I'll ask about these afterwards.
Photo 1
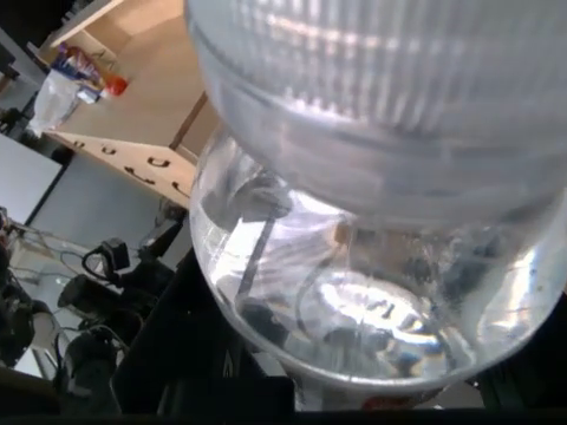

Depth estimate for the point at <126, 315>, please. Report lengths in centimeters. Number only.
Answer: 57.5
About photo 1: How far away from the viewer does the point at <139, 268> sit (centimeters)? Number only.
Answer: 60.5
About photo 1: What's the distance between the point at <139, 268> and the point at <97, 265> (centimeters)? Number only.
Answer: 5.9
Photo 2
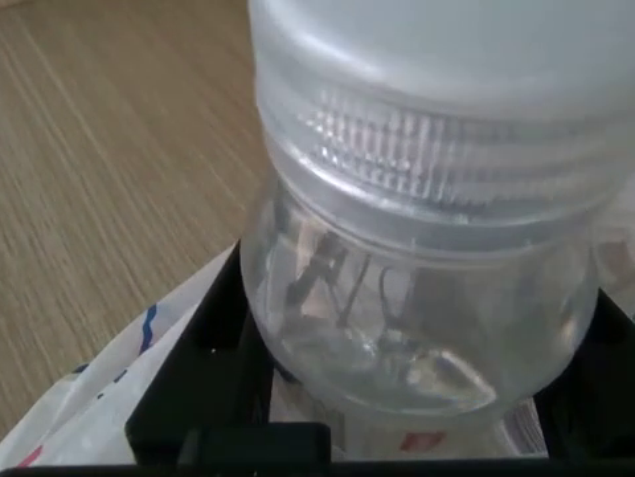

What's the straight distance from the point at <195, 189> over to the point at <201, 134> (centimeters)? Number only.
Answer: 4.0
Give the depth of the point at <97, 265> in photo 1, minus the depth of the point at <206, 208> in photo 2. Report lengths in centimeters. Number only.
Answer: 35.1
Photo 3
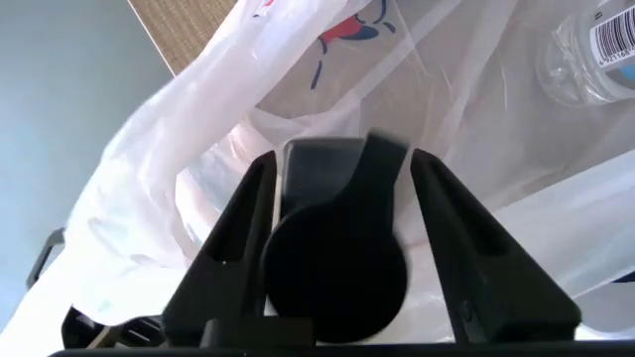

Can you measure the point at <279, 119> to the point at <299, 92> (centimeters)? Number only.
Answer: 2.1
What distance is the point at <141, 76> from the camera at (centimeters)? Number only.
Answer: 84.7
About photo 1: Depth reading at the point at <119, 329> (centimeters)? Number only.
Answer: 57.4
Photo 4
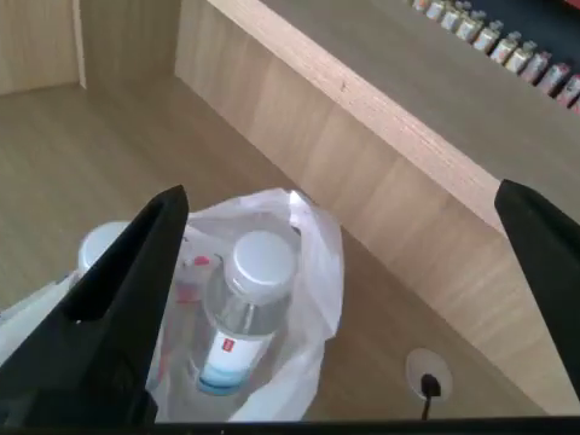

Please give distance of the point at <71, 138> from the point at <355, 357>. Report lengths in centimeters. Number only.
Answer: 40.9
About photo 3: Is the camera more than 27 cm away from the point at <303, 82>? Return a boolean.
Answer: false
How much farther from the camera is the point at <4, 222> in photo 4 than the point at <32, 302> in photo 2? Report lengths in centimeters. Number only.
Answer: 17.6
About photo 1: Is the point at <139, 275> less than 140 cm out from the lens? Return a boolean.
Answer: true
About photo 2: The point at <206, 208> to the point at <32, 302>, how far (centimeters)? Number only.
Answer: 9.0
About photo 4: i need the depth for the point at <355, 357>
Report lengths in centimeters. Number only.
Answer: 41.3
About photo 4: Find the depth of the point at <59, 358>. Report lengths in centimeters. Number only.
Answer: 6.8
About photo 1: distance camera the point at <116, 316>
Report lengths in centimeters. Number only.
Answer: 57.3
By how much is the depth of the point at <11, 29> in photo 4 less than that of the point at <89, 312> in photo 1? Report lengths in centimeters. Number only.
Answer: 9.6
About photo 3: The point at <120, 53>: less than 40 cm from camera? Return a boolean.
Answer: false
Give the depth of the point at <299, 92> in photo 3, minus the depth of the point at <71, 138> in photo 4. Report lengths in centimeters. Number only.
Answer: -27.3
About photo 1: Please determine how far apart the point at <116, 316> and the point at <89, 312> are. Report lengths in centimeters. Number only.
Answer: 3.8
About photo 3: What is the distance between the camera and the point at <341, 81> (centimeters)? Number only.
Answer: 19.6
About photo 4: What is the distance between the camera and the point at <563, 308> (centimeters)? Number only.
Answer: 8.6
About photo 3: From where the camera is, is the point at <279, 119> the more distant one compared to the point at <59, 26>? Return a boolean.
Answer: false
